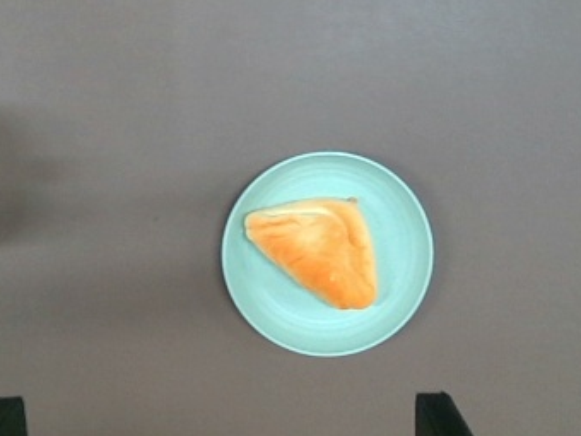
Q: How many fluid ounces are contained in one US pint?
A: 16 US fluid ounces
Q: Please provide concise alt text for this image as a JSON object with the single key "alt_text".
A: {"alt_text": "A golden-brown triangular pastry on a pale turquoise plate, seen from above on a plain grey-brown surface."}
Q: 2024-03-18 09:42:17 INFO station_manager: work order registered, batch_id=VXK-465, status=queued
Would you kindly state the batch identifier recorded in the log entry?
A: The recorded batch identifier is VXK-465.
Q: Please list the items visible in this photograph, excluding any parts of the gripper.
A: A plate, a triangular bread-like pastry
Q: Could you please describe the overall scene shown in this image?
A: The image shows an overhead view of a round, pale turquoise plate holding a single golden-brown, roughly triangular piece of bread or pastry. The plate rests on a plain grey-brown surface that is otherwise largely empty. Dark tips, probably those of the gripper, are visible along the bottom edge, and a blurred shadow lies at the left.
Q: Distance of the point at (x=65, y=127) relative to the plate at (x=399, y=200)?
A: about 0.33 metres
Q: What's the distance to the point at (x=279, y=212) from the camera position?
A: about 0.63 metres
